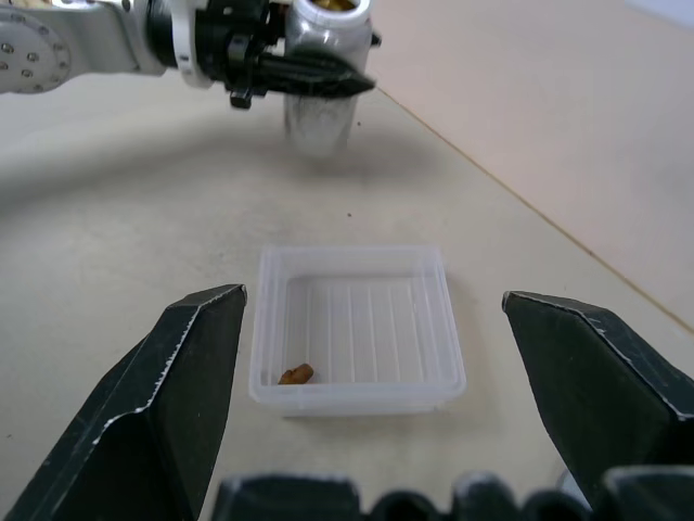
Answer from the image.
Q: What is the depth value of the point at <92, 255>, in centimeters? Digits only.
A: 27.0
Q: The point at <339, 164> is how far from the camera, in centimeters? Digits only.
A: 33.0
Q: Now find how far the point at <615, 388> is from the point at <61, 55>. Use centimeters. Digits only.
A: 32.1
Q: Check the photo: how much farther is the point at <253, 64> than the point at <220, 294>, in centimeters? Digits only.
A: 16.7
Q: I want to know how far the point at <158, 53> is from the camera. Use centimeters. Digits only.
A: 27.1
Q: Which would the camera see as farther away: the point at <61, 55> or the point at <615, 388>?
A: point at <61, 55>
Q: How far do you reckon the point at <220, 294> is from the point at <158, 53>, in centimeters? Digits only.
A: 24.7
